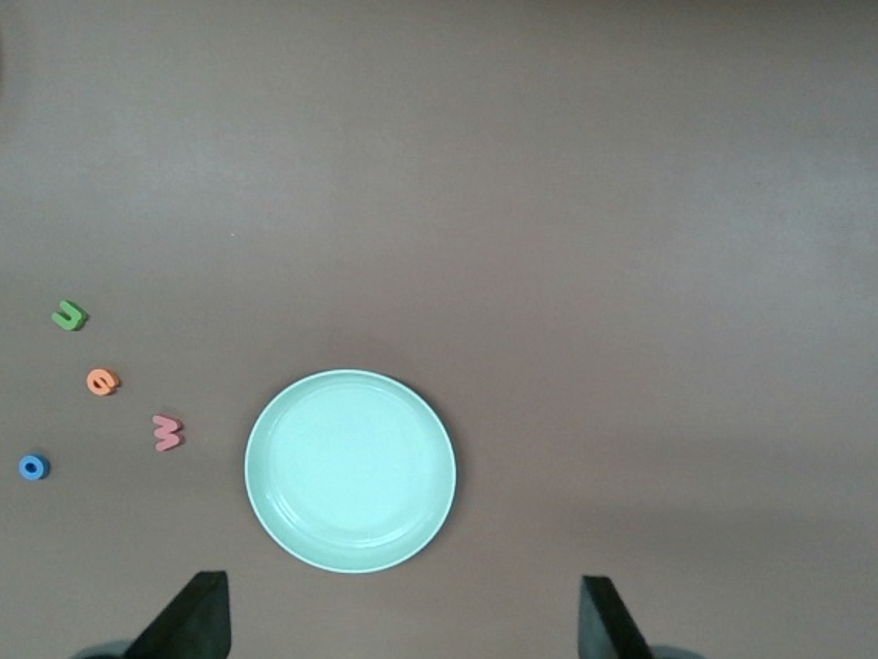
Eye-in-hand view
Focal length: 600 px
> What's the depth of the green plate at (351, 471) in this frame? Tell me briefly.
Roughly 58.0 cm.
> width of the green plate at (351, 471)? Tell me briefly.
Around 20.0 cm across.
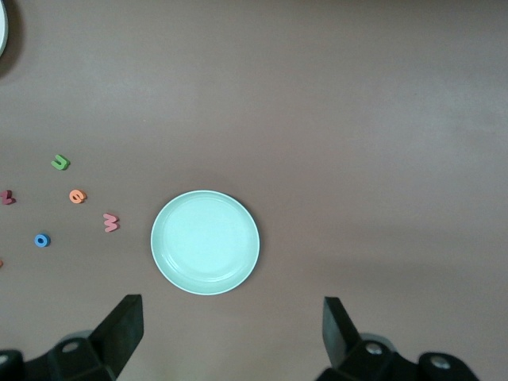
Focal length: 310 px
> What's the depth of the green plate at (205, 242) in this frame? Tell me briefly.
Roughly 58.1 cm.
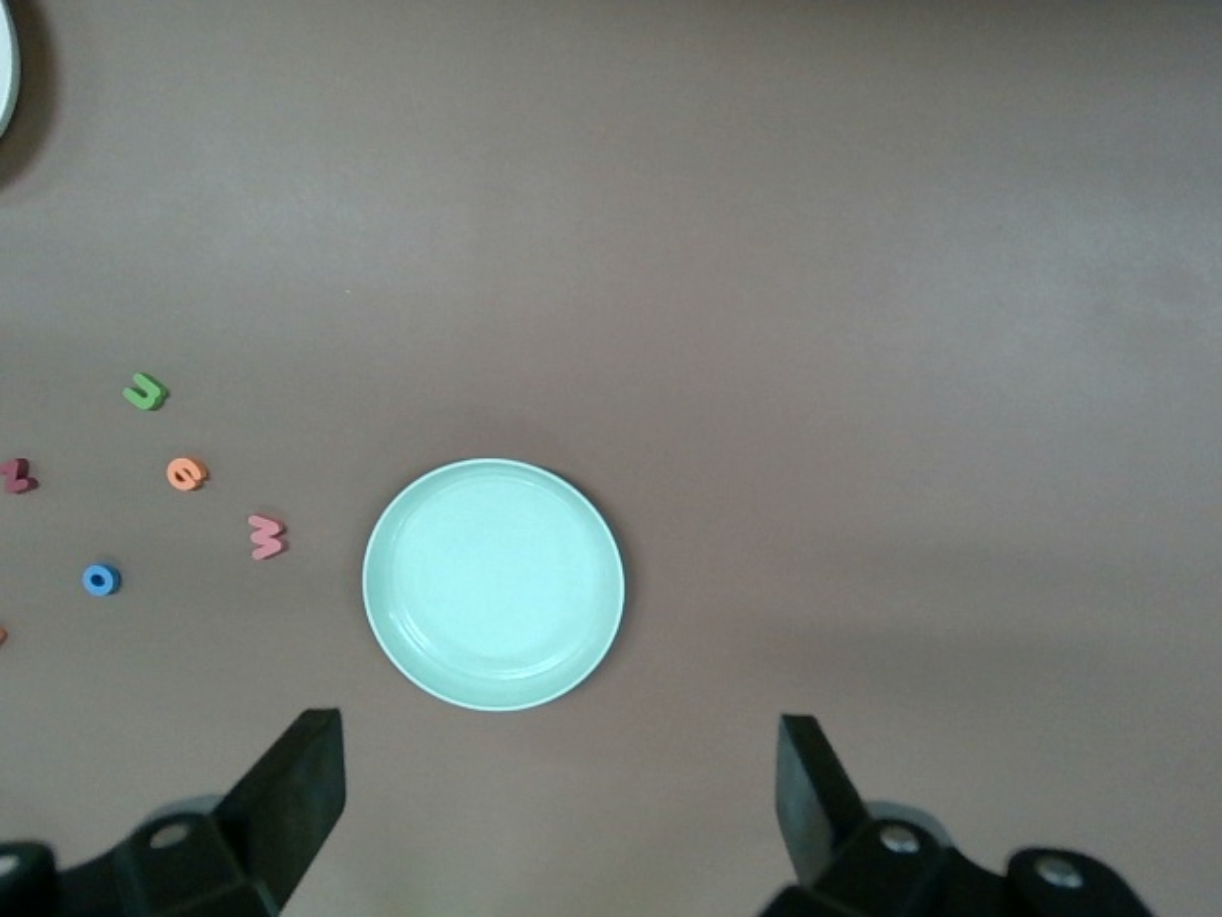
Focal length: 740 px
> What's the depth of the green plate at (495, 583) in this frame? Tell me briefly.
Roughly 58.0 cm.
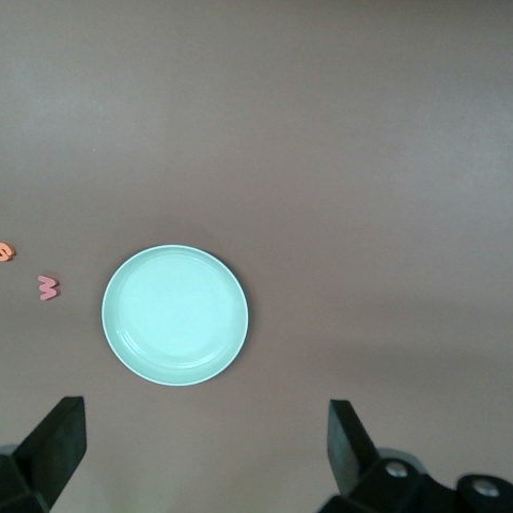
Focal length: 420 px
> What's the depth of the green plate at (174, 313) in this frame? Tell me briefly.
Roughly 58.1 cm.
